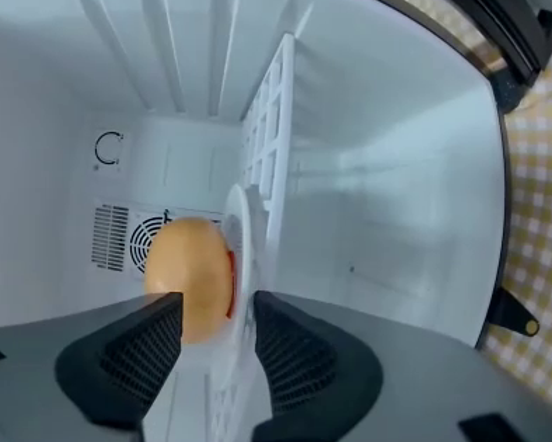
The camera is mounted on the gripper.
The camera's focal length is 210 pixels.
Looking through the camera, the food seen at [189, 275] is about 5 in away.
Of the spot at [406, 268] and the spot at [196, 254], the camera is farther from the spot at [406, 268].
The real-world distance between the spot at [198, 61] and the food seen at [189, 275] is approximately 6 in.
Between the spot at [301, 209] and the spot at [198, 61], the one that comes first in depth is the spot at [198, 61].
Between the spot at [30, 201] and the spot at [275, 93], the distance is 10 in.
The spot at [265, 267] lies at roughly 5 in from the camera.
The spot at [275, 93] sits 5 in from the camera.
